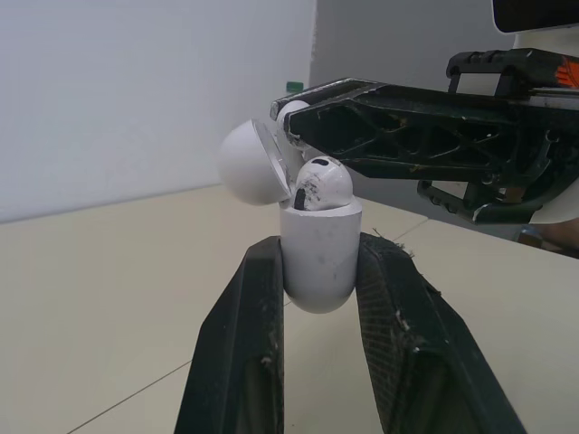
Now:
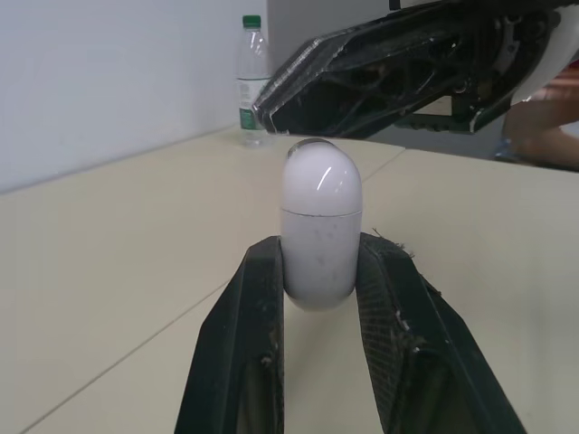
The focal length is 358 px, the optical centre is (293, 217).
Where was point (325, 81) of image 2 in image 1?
moved
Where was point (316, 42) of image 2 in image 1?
moved
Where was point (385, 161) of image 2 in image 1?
[407, 228]
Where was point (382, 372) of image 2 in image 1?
on the gripper
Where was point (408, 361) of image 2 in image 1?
on the gripper
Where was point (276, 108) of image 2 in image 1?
moved
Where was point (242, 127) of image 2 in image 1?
hidden
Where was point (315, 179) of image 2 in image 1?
moved
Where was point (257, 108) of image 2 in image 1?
moved
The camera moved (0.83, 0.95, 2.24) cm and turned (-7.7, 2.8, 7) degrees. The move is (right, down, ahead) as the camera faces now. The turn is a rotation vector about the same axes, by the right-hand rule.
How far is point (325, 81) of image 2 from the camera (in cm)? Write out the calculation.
Match in image 1: it moved, so can't triangulate
Depth ≈ 9.0 cm
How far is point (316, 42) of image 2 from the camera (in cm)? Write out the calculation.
Match in image 1: it moved, so can't triangulate
Depth ≈ 9.0 cm
